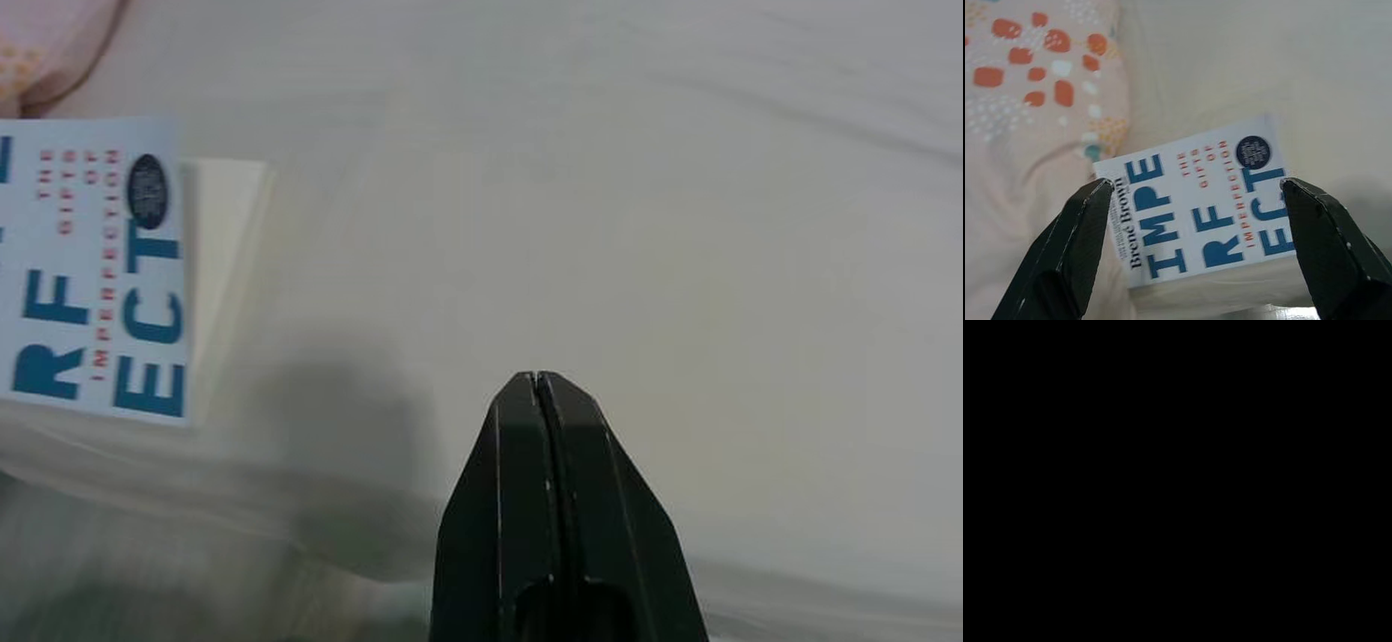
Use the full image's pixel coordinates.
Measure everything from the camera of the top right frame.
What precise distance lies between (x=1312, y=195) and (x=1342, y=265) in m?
0.025

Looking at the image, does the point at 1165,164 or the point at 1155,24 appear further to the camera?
the point at 1155,24

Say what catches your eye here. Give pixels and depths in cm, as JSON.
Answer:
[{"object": "book", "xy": [1203, 214], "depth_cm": 30.5}]

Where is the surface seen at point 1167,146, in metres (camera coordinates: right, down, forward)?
(-0.011, -0.016, 0.316)

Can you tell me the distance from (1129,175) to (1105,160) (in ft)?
0.110

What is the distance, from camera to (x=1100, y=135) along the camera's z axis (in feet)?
1.086

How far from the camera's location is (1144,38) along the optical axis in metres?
0.470

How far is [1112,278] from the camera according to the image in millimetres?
282

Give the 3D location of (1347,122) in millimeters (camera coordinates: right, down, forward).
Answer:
(201, -45, 337)

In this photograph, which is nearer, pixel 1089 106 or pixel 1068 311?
pixel 1068 311

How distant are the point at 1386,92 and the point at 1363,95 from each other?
0.024 metres

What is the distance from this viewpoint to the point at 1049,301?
68mm

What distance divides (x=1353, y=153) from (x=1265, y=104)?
4.61 inches

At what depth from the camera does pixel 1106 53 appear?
40.6 centimetres

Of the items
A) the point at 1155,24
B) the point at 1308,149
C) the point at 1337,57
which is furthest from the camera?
the point at 1155,24

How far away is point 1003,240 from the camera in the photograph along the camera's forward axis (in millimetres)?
242

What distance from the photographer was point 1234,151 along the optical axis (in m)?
0.297

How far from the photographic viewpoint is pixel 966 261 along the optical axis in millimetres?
232
